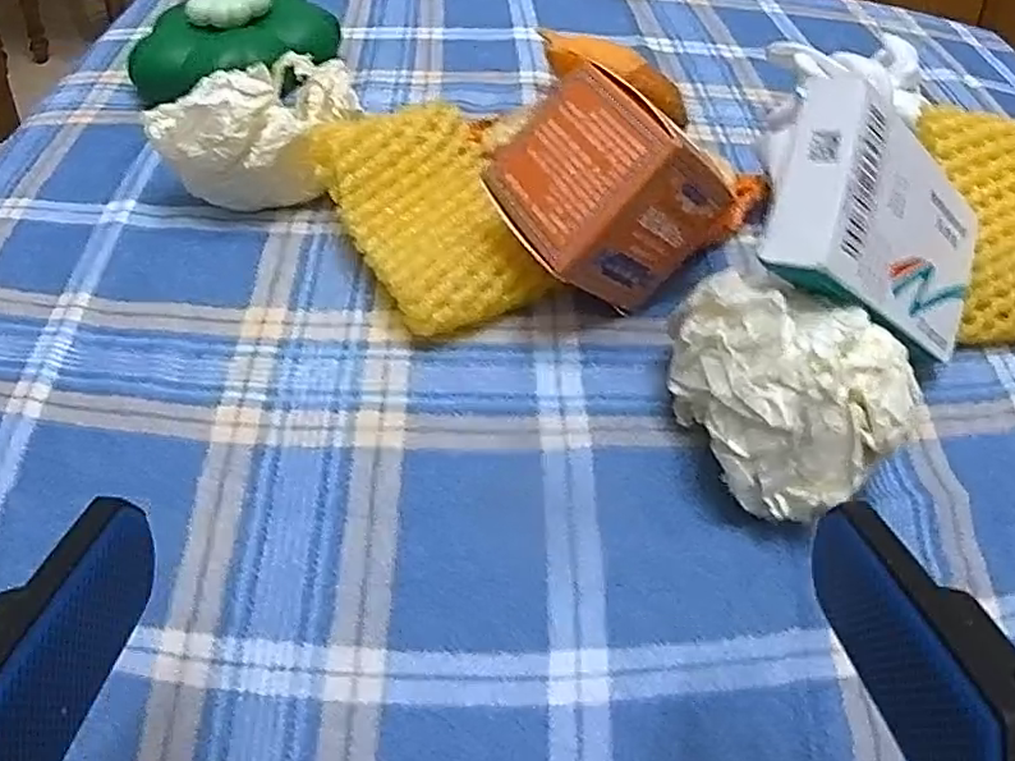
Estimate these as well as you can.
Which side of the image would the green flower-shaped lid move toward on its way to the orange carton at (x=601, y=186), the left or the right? Right.
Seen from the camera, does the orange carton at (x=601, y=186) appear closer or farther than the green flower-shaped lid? Closer.
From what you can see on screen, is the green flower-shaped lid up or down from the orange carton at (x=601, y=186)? Up.
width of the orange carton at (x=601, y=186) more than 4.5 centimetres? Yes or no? Yes.
